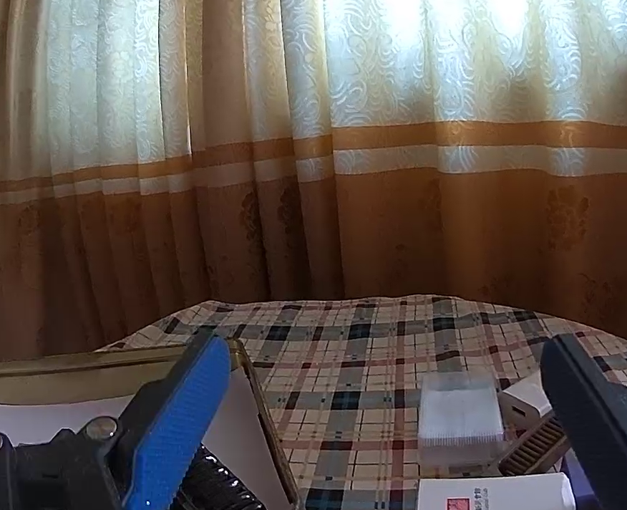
Tell me the distance between the camera and the brown comb at (537, 443). Give it in cm. Leave out the unit. -> 21.8
Between the point at (444, 369) and the round table at (365, 347), which is further from where the shot was taken? -> round table at (365, 347)
Guess how far the point at (114, 71) is from the lens. Give it in cm. Leave out the unit. -> 85.3
Depth ordering question: the white box at (494, 508) in front of the point at (421, 168) relative to the camera? -> yes
Compare the depth of the point at (453, 190) and the point at (407, 420). Which is farther? -> point at (453, 190)
